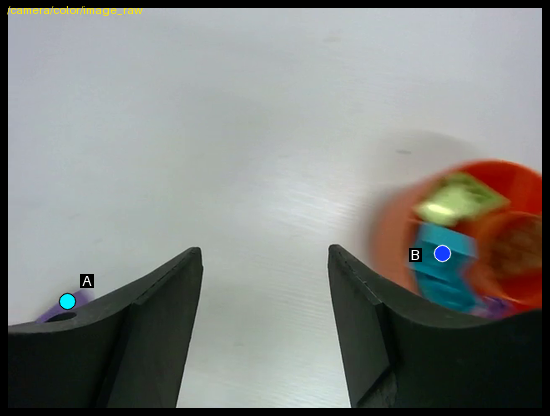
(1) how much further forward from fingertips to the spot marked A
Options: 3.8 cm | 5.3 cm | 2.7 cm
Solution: 5.3 cm
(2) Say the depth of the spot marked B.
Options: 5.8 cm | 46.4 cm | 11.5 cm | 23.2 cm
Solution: 23.2 cm
